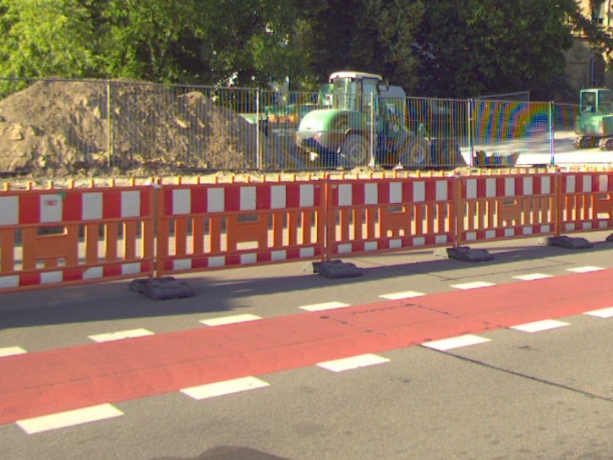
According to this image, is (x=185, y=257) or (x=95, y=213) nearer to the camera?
(x=95, y=213)

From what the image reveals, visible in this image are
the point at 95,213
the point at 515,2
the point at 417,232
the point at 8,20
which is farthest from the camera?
the point at 515,2

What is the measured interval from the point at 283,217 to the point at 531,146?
25.3 meters

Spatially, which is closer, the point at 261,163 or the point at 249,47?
the point at 261,163

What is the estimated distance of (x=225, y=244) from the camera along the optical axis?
11081 millimetres

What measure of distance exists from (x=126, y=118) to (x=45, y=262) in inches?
388

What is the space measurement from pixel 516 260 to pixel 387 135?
13786mm

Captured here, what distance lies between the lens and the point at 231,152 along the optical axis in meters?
19.7

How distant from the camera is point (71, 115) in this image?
61.0 feet

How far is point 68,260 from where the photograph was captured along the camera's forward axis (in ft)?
32.1

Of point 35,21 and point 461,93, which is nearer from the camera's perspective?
point 35,21

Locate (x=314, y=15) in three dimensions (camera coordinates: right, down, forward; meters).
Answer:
(0.42, -11.64, 46.57)

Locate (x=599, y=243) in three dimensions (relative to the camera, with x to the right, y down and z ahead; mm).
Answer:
(4306, 181, 12204)

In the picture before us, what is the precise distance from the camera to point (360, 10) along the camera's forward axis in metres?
43.6

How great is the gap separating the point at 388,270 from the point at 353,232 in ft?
8.75

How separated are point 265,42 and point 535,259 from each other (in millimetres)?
30179

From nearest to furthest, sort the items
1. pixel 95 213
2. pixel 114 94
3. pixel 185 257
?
pixel 95 213, pixel 185 257, pixel 114 94

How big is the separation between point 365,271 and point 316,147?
14.5 metres

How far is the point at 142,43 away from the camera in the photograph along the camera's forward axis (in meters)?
58.9

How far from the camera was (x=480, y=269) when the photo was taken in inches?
386

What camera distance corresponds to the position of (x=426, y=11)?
44196mm

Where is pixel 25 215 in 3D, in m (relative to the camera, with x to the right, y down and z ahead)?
(-2.57, -0.14, 7.87)

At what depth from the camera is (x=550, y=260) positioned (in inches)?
414
